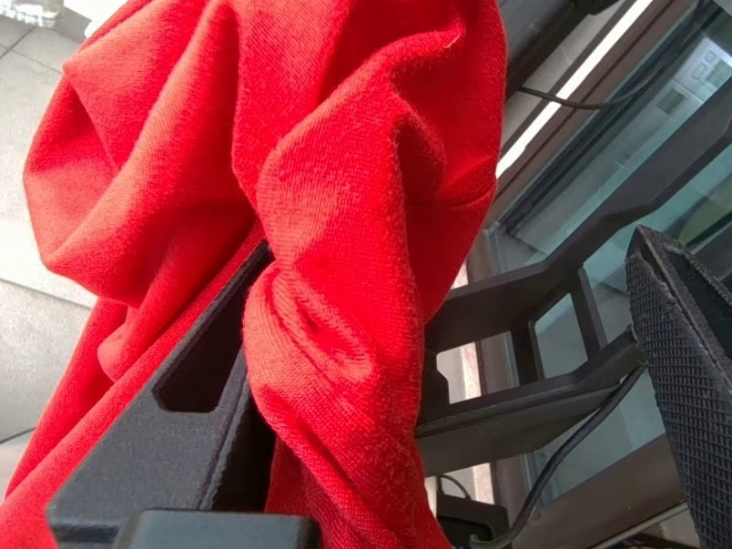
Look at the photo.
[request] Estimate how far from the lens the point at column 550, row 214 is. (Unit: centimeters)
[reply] 167.3 cm
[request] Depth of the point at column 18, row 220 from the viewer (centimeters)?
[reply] 110.1 cm
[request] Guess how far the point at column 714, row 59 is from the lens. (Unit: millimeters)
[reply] 1397 mm
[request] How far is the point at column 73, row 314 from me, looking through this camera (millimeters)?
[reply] 1030 mm
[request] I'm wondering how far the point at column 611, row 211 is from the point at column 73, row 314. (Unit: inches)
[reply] 37.9 in
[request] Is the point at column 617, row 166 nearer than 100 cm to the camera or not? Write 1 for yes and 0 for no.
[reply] 0
